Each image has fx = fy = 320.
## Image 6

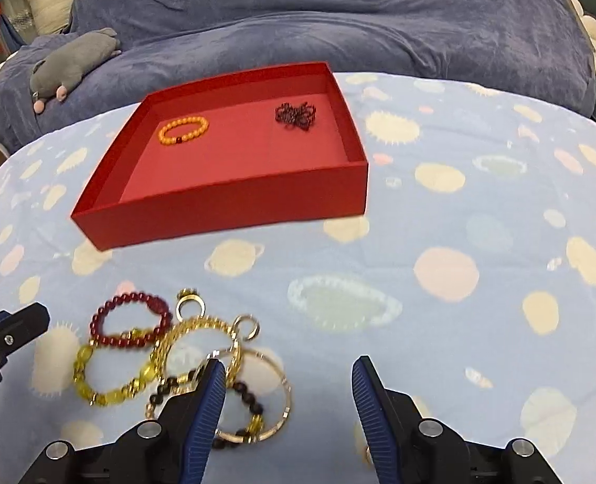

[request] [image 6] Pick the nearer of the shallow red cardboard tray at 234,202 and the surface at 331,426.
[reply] For the shallow red cardboard tray at 234,202 versus the surface at 331,426, closer to the camera is the surface at 331,426.
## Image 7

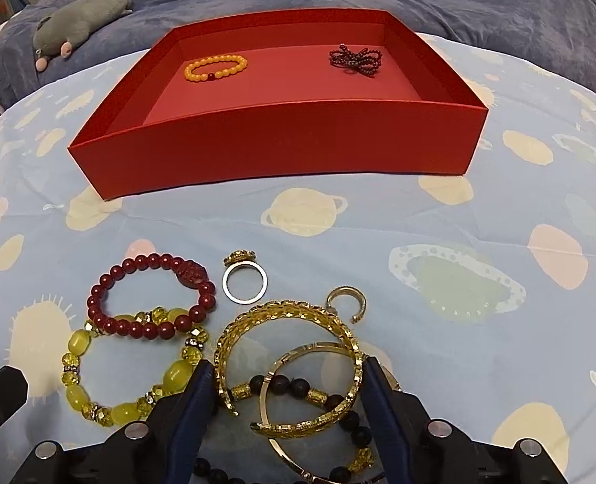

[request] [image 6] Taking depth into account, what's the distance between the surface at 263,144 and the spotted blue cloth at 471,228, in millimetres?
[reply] The vector from the surface at 263,144 to the spotted blue cloth at 471,228 has a length of 219mm.
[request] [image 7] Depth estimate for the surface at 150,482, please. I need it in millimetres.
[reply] The photo places the surface at 150,482 at a depth of 54mm.
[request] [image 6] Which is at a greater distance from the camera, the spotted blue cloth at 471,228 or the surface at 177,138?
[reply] Of the spotted blue cloth at 471,228 and the surface at 177,138, the more distant from the viewpoint is the surface at 177,138.
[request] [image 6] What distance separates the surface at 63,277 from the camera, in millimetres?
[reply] The distance from the camera to the surface at 63,277 is 246mm.
